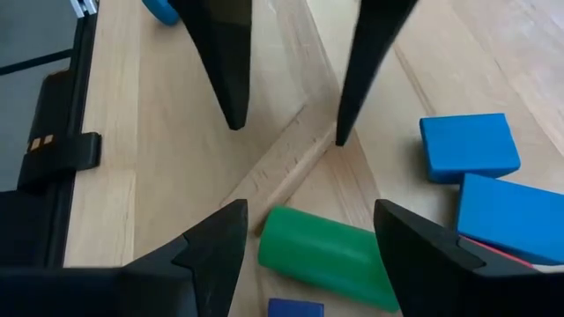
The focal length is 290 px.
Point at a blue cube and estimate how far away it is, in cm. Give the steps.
Location: (469, 144)
Endpoints: (426, 152), (513, 140)
Apparent span = √((513 - 426)² + (152 - 140)²) = 88 px
Actual span ≈ 3.9 cm
Distance = focal length · actual span / apparent span = 290 · 3.9 / 88 = 12.9 cm
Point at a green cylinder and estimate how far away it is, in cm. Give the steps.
Location: (318, 250)
Endpoints: (324, 287), (346, 225)
Apparent span = √((346 - 324)² + (287 - 225)²) = 66 px
Actual span ≈ 2.8 cm
Distance = focal length · actual span / apparent span = 290 · 2.8 / 66 = 12.3 cm
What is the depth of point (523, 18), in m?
0.180
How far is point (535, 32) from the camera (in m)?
0.175
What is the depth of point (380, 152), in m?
0.158
